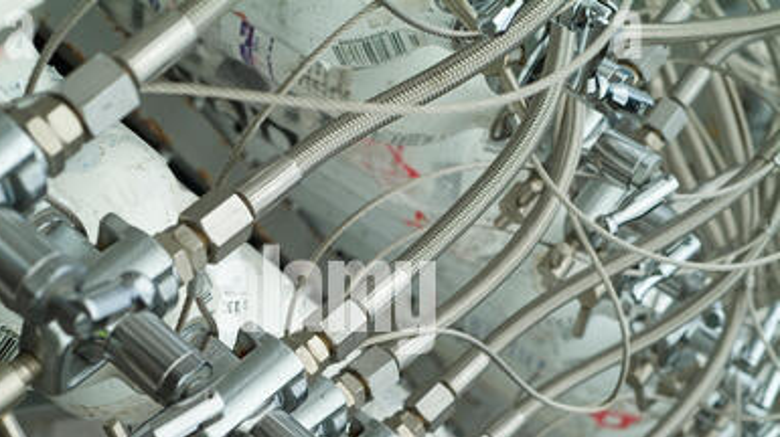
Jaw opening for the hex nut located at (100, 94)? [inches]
around 1.1 inches

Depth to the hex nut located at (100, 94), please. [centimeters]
around 88.3 centimeters

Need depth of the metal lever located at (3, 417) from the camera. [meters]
around 0.919 meters

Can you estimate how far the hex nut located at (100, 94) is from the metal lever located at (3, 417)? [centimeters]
around 15.5 centimeters

